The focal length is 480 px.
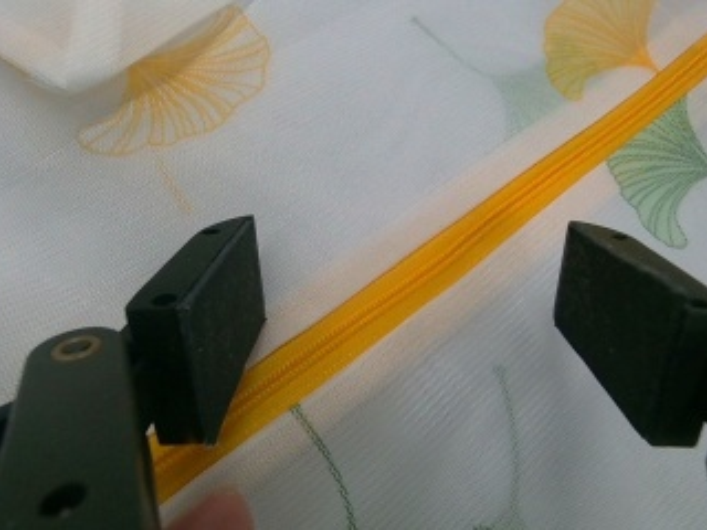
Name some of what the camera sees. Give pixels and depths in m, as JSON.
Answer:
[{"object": "zipper", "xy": [484, 221], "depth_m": 0.126}]

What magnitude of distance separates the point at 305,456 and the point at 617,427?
0.242 feet

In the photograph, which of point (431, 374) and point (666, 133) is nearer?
point (431, 374)

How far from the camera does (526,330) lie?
0.12 metres

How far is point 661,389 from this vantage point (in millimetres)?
69

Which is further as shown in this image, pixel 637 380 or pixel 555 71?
pixel 555 71

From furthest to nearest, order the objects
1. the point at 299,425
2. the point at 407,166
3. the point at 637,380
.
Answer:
the point at 407,166 → the point at 299,425 → the point at 637,380

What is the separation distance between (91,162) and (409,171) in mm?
83

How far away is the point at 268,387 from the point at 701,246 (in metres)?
0.12

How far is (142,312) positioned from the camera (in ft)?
0.23

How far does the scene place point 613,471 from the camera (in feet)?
0.35

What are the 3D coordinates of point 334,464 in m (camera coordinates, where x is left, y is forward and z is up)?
(0.004, 0.103, -0.043)

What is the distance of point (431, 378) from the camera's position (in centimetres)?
11.0

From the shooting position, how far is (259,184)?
0.13 m

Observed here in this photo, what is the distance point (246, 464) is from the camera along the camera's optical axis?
0.10 metres

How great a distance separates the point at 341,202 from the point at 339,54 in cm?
4.6

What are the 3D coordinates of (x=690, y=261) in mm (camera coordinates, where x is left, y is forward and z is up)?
(-94, 128, 1)

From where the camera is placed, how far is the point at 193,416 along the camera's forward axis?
2.89 inches
